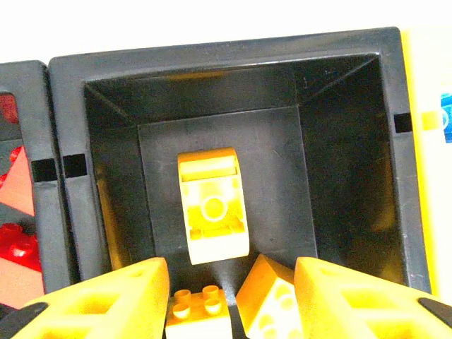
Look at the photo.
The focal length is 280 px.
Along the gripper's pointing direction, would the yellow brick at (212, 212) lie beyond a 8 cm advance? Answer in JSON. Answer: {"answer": false}
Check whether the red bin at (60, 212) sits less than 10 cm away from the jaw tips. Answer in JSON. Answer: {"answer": true}
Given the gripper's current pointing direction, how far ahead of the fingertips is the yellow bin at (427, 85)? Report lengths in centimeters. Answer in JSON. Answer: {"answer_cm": 3.3}
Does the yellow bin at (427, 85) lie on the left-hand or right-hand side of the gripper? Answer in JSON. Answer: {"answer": "right"}
